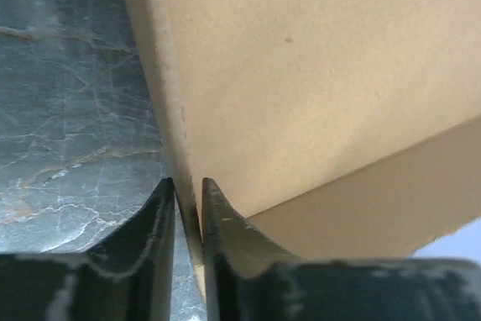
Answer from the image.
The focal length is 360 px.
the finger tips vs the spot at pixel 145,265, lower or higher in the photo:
Higher.
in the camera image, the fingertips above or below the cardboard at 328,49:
Below.
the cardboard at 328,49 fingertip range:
10.1 cm.
